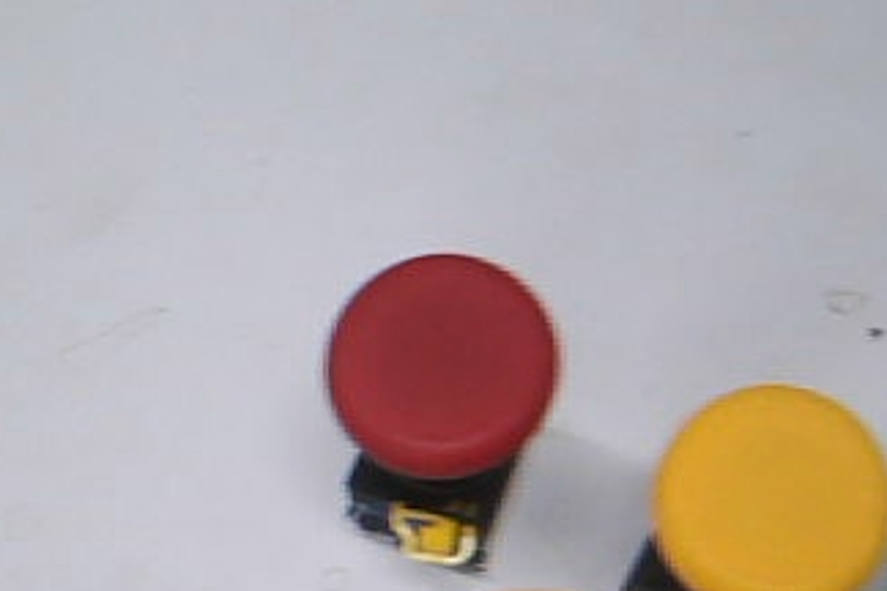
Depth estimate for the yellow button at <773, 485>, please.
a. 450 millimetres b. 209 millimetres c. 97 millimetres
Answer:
b
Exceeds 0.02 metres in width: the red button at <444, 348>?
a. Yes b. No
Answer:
a
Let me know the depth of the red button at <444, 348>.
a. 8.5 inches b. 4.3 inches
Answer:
a
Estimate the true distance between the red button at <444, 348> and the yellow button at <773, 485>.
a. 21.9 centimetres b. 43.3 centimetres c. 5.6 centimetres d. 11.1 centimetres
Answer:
c
